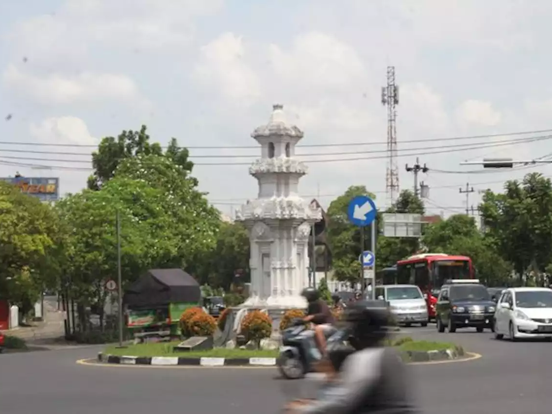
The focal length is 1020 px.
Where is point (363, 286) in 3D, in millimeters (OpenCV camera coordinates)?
(1835, 1663, 21346)

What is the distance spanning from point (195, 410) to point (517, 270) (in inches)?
1688

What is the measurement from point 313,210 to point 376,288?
14.4 m

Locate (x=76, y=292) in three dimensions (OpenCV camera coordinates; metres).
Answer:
(-8.45, 3.65, 43.27)

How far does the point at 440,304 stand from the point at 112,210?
15475mm

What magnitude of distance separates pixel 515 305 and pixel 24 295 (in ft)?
63.4

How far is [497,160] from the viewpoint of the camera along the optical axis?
29.7 metres

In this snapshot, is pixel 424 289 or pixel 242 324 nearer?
pixel 242 324

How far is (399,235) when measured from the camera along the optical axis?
171 feet

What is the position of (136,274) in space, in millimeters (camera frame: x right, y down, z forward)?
(-6066, 2959, 44414)

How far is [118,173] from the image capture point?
53332 mm

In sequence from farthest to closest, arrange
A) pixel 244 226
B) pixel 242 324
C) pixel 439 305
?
pixel 439 305, pixel 244 226, pixel 242 324

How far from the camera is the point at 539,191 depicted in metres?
50.7

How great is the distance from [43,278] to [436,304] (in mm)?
14512

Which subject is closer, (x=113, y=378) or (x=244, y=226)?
(x=113, y=378)

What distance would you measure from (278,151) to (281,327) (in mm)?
5747

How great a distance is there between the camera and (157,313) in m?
36.5

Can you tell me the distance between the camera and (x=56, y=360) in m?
25.7

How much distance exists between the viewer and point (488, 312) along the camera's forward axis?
3400 centimetres

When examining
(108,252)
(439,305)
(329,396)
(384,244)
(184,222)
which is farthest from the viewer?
(384,244)

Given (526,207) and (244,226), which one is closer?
(244,226)

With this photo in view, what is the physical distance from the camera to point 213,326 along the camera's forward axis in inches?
973

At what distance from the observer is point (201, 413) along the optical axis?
1245 centimetres
